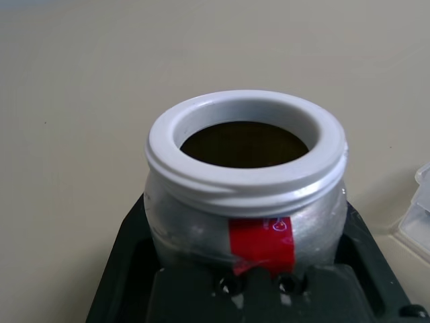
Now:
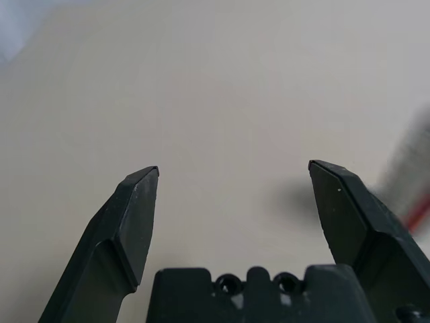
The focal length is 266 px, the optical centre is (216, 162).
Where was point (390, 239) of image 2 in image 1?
on the gripper
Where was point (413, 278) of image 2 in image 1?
on the gripper
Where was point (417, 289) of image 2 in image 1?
on the gripper
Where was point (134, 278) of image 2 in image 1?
on the gripper
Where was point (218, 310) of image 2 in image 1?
on the gripper
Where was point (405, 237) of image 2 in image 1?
on the gripper
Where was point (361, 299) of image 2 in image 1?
on the gripper
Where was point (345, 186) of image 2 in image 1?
on the gripper
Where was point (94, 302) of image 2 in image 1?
on the gripper
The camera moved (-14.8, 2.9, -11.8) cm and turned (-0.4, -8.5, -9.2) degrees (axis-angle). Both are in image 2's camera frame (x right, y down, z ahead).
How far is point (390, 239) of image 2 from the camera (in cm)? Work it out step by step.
In image 1: it moves with the camera, so can't triangulate
Estimated depth ≈ 7.3 cm
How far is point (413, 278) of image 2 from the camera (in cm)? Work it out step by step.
In image 1: it moves with the camera, so can't triangulate
Estimated depth ≈ 6.6 cm
